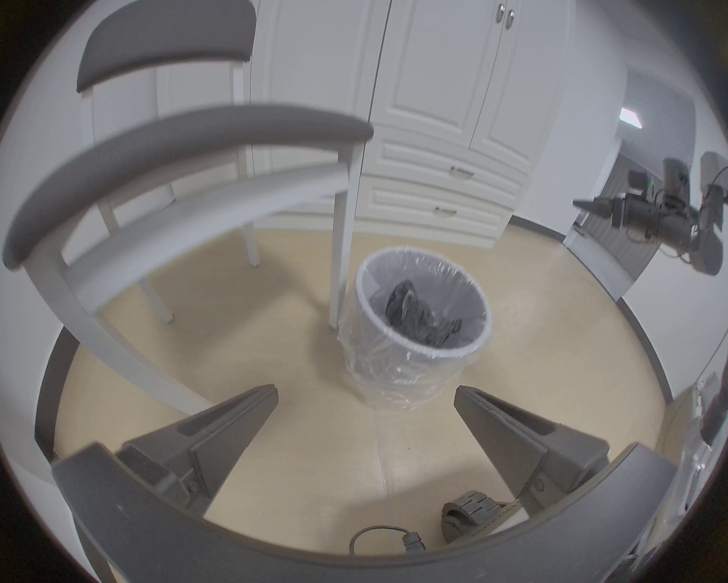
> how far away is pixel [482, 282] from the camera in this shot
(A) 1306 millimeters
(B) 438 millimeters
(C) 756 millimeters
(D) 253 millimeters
(C) 756 millimeters
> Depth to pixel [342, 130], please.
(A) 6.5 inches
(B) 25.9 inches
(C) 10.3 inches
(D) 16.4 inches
(A) 6.5 inches
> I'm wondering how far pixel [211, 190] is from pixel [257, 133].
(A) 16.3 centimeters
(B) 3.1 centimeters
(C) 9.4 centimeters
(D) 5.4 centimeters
(D) 5.4 centimeters
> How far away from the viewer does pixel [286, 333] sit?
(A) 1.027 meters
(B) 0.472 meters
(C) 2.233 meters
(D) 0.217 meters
(B) 0.472 meters
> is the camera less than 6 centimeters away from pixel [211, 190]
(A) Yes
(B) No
(B) No
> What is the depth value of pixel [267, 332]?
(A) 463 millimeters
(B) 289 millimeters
(A) 463 millimeters
